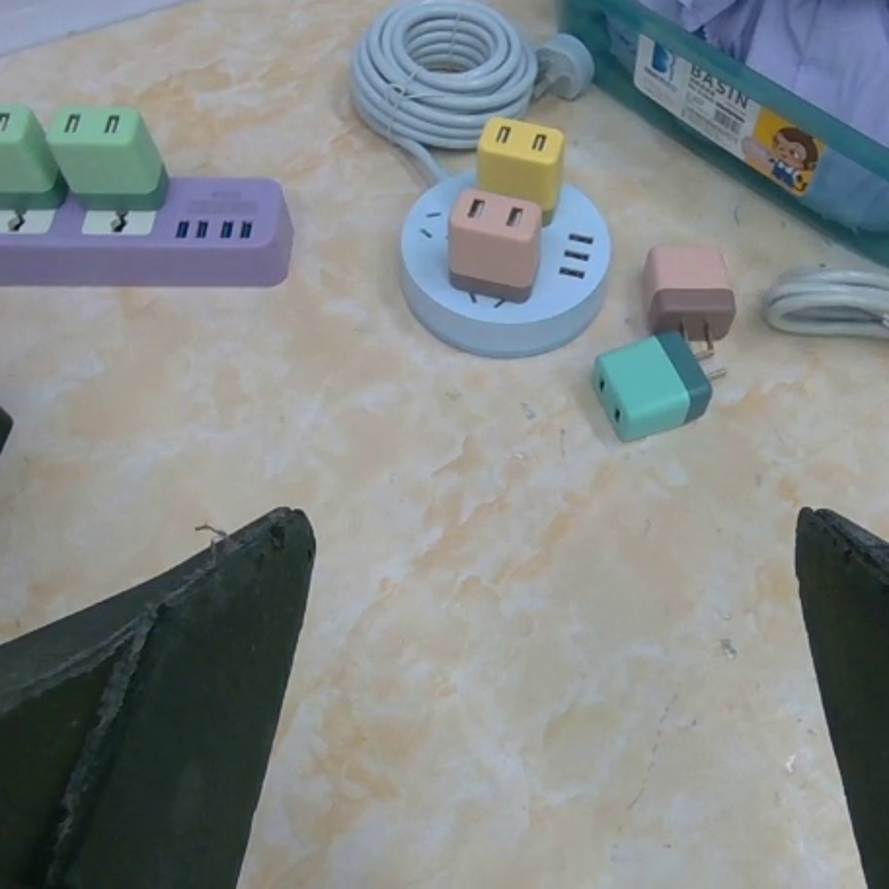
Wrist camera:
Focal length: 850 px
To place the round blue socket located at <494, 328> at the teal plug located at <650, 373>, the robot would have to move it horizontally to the right in the image.
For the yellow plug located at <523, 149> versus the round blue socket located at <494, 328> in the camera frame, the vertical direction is up.
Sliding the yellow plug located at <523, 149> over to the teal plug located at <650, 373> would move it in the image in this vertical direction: down.
